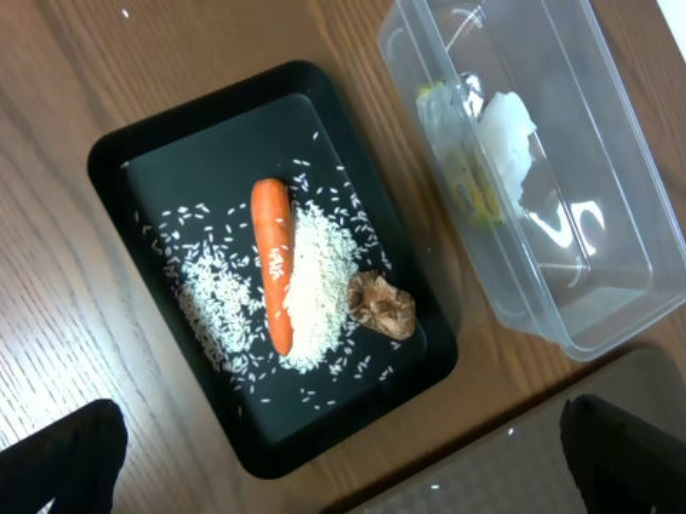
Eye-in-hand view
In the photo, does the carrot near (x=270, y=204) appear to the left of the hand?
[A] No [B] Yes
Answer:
B
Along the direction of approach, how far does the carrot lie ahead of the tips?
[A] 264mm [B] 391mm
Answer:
A
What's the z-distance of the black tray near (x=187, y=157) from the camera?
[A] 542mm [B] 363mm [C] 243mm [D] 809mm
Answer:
B
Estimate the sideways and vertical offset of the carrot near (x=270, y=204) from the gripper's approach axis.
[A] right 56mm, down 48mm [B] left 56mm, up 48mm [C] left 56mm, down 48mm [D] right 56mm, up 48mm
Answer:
C
